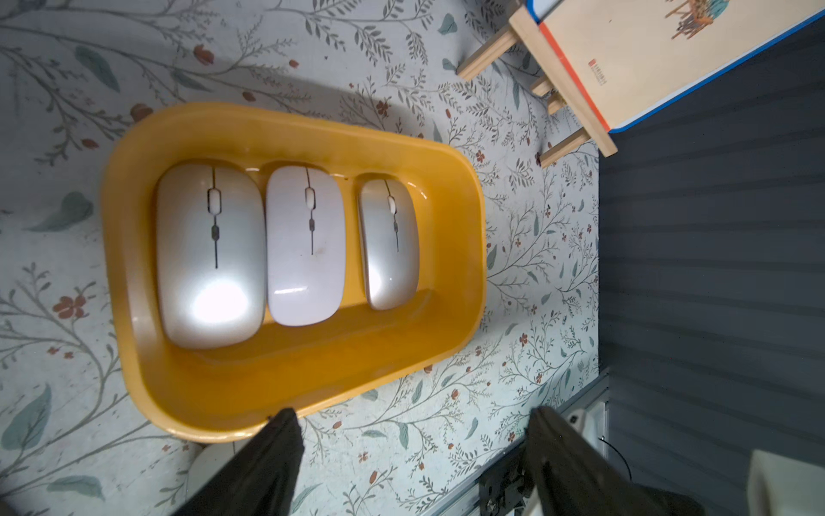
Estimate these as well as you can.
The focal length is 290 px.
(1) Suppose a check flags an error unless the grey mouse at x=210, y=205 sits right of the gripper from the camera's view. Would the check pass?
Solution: no
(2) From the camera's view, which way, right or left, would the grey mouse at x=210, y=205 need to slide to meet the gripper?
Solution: right
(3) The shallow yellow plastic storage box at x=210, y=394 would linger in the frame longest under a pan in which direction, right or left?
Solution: left
